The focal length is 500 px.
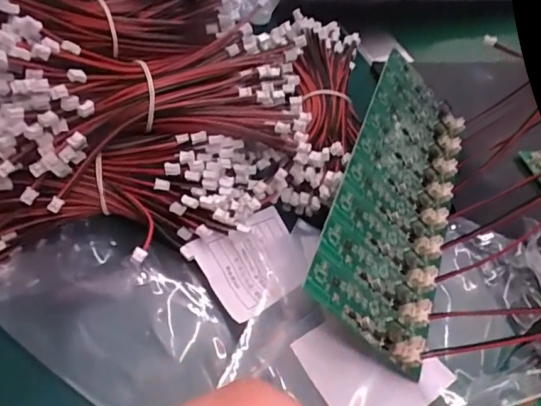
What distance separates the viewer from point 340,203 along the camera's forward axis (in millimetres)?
250

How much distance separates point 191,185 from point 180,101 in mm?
46

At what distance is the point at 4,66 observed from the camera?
223mm

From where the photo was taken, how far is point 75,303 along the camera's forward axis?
0.25 meters

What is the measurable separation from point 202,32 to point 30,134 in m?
0.12

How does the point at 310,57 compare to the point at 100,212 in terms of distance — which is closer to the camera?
the point at 100,212

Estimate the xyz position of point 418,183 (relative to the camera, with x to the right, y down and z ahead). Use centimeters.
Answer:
(8.7, -1.2, 29.7)

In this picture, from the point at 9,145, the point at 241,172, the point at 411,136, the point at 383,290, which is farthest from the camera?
the point at 411,136

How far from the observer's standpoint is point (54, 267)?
0.884 ft

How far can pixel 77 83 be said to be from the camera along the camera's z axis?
0.23 m

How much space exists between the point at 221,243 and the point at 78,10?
14.6 cm

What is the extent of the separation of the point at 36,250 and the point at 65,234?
1.7 cm

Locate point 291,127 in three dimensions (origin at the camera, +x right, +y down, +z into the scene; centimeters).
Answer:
(1.1, -4.0, 26.6)

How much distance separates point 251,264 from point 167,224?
49 millimetres

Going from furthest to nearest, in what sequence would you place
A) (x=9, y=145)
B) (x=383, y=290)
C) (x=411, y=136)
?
(x=411, y=136) > (x=383, y=290) > (x=9, y=145)

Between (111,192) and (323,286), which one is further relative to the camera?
(111,192)

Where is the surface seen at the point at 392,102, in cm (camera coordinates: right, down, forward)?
(7.5, -6.2, 30.7)

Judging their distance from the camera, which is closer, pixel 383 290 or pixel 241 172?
pixel 383 290

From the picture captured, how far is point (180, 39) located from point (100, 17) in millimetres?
44

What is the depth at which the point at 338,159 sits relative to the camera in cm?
28.6

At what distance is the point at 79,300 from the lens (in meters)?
0.26

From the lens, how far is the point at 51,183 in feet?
0.80

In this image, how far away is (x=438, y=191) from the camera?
0.30 meters
